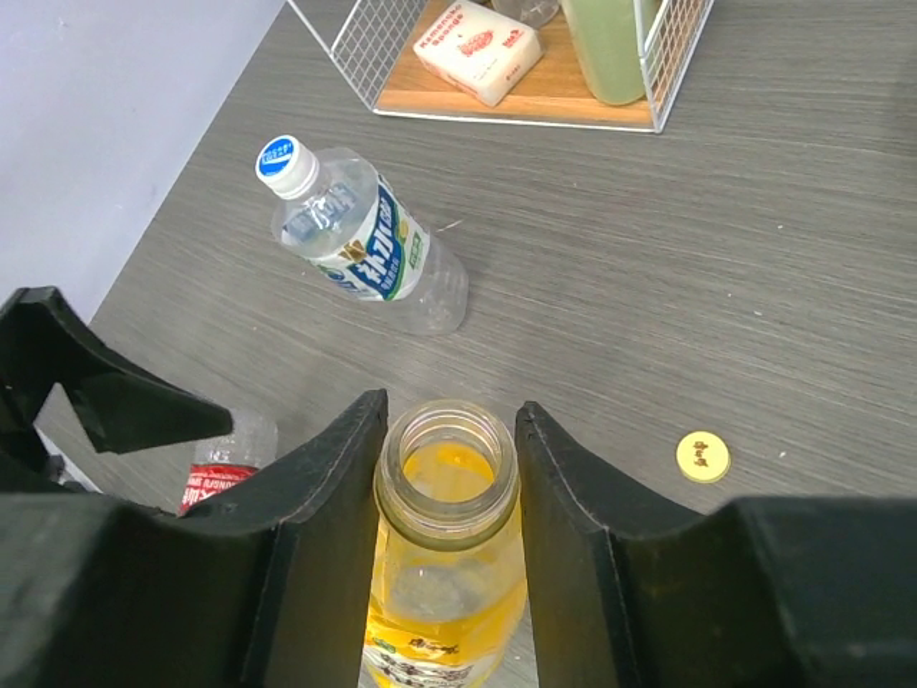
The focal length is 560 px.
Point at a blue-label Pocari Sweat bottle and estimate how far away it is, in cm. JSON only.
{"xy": [338, 215], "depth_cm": 32.3}
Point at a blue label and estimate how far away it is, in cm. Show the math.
Location: (275, 158)
Opposite edges: (261, 172), (291, 141)
Apparent size = sqrt((291 - 261)**2 + (172 - 141)**2) = 43 px
True size ~ 2.3 cm
Depth = focal length * true size / apparent size = 560 * 2.3 / 43 = 30.0 cm
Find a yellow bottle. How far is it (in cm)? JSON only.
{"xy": [447, 601], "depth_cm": 14.4}
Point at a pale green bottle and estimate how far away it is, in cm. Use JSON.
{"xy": [603, 25], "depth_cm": 37.8}
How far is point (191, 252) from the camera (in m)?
0.641
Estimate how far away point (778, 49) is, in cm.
41.8
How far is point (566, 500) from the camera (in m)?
0.082
